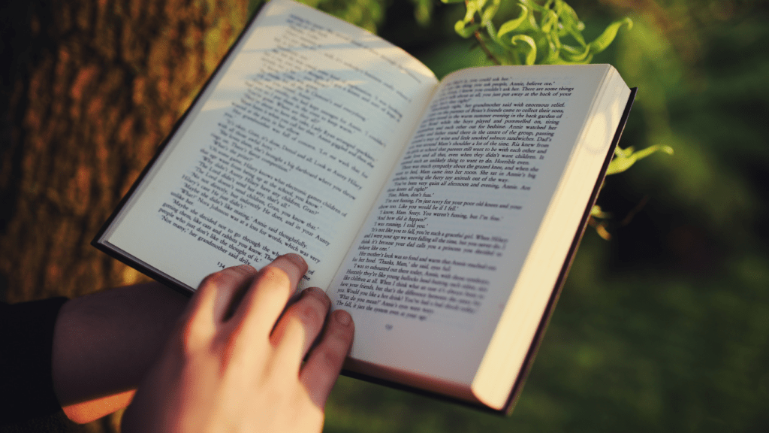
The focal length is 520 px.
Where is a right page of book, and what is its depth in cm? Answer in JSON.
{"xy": [462, 217], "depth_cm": 29.6}
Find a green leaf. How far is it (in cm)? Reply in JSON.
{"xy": [633, 156], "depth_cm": 35.2}
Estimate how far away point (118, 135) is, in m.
0.439
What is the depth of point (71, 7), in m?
0.418
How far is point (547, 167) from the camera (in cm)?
28.8
